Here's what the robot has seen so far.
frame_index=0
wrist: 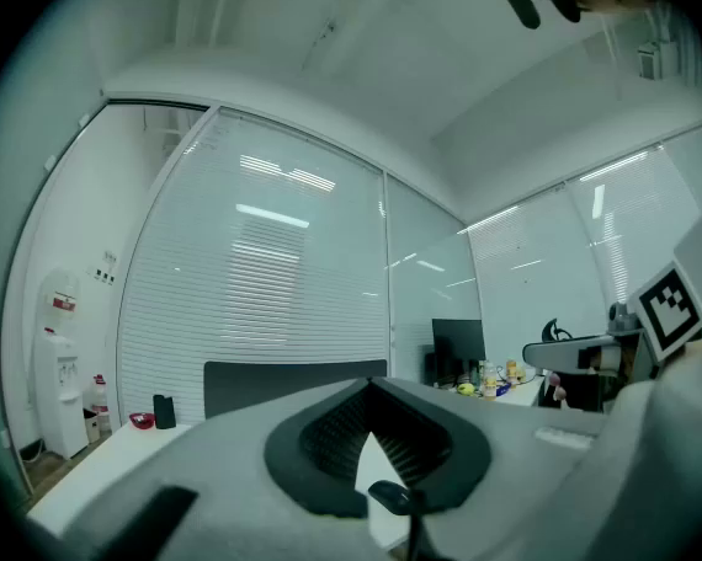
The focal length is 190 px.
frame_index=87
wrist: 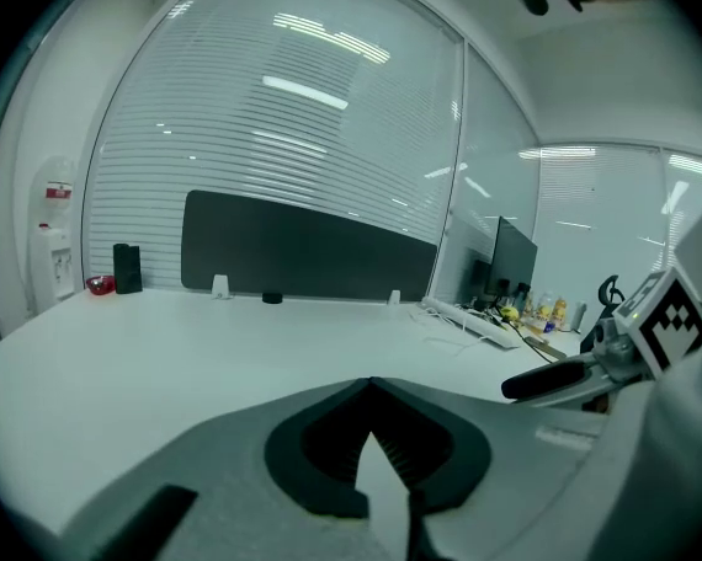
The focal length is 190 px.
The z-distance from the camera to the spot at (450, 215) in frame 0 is 1.71 m.
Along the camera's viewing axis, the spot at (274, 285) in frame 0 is 0.75 m out.
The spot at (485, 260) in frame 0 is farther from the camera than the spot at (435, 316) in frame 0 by 0.41 m.
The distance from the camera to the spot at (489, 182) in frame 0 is 1.57 m.
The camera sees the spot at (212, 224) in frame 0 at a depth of 0.67 m.
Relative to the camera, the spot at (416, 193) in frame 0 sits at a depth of 1.48 m.
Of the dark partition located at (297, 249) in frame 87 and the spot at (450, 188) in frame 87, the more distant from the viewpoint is the spot at (450, 188) in frame 87.
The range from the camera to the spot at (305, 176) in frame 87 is 0.46 m.
